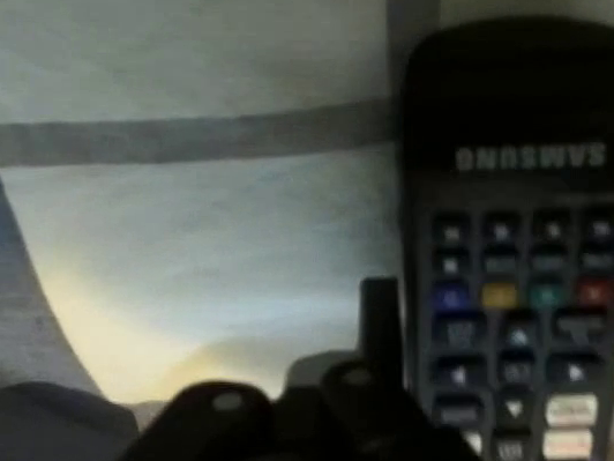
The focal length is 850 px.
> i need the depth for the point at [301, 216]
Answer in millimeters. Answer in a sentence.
The camera is separated from the point at [301, 216] by 173 millimeters.
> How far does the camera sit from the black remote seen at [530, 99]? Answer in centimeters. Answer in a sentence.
The range from the camera to the black remote seen at [530, 99] is 14.0 centimeters.
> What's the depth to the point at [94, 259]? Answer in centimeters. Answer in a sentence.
From where the picture was taken, the point at [94, 259] is about 18.0 centimeters away.
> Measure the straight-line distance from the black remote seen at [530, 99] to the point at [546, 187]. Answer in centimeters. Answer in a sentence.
In the real scene, the black remote seen at [530, 99] and the point at [546, 187] are separated by 1.7 centimeters, point to point.
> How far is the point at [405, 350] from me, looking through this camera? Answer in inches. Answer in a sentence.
Seen from the camera, the point at [405, 350] lies at a depth of 6.8 inches.
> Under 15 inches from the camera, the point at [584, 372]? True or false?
true
